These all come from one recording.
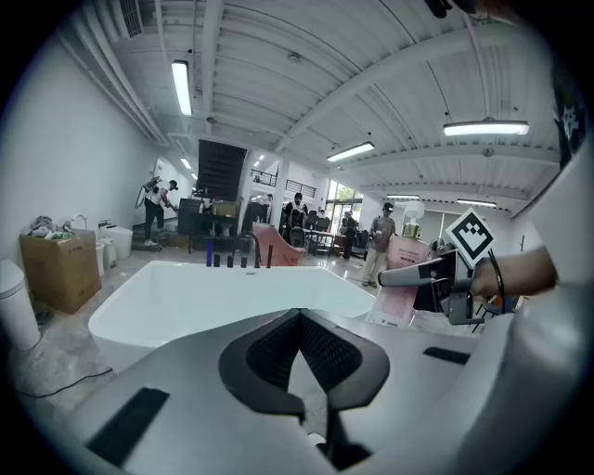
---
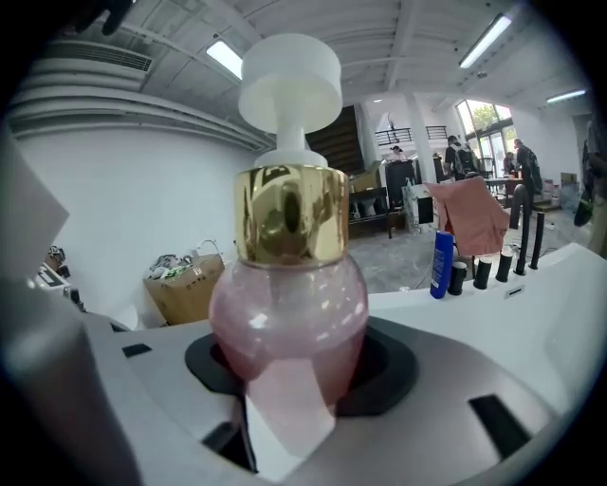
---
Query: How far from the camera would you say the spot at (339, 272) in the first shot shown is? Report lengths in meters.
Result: 3.31m
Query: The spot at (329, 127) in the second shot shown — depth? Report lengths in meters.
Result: 2.99m
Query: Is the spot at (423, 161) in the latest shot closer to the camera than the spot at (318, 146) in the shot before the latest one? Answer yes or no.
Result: Yes
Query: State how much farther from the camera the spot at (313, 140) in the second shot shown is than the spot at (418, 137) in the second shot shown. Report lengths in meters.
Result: 1.42m
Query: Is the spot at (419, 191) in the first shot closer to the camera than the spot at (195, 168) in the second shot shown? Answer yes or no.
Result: No
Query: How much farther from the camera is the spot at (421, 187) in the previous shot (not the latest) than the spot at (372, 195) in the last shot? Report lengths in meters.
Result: 1.05m
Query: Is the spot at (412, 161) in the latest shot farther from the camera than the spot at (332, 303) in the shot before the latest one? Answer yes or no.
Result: Yes
